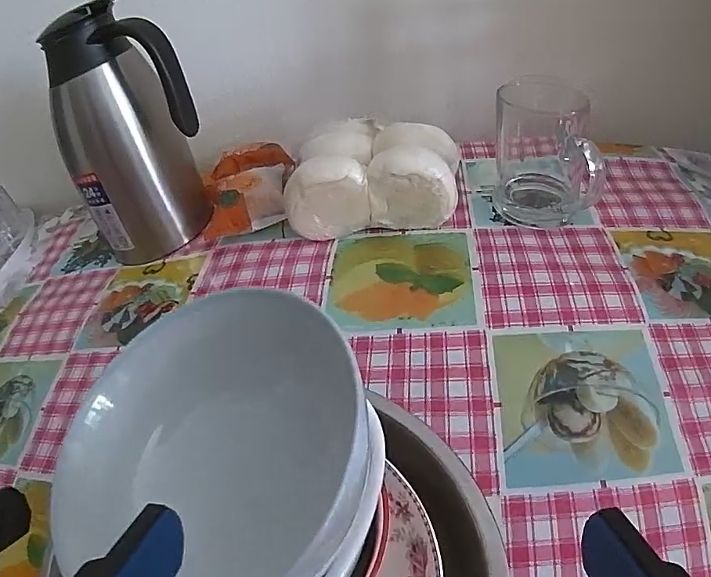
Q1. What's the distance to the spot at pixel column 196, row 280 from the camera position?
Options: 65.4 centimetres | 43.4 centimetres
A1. 43.4 centimetres

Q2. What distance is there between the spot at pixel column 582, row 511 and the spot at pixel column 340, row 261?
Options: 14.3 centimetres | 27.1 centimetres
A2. 27.1 centimetres

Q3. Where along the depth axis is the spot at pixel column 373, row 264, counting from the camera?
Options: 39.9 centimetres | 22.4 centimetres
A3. 39.9 centimetres

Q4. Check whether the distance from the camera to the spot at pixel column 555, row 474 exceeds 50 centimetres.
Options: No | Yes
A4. No

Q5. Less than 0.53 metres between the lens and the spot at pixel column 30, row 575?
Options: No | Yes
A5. Yes

